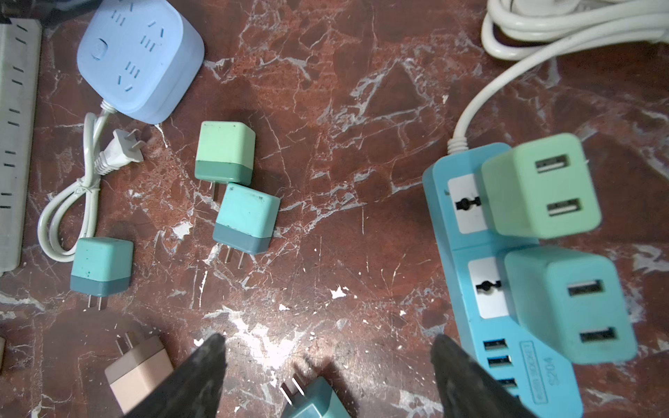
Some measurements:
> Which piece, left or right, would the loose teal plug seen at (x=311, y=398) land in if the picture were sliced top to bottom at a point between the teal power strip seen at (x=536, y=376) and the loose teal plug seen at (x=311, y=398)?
left
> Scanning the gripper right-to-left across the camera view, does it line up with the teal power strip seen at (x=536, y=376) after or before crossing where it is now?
before
